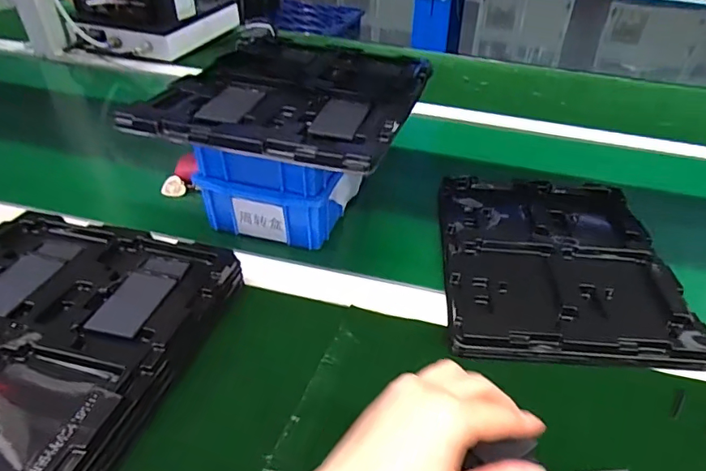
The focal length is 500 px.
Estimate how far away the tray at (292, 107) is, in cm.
48.8
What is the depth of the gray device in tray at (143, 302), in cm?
39.2
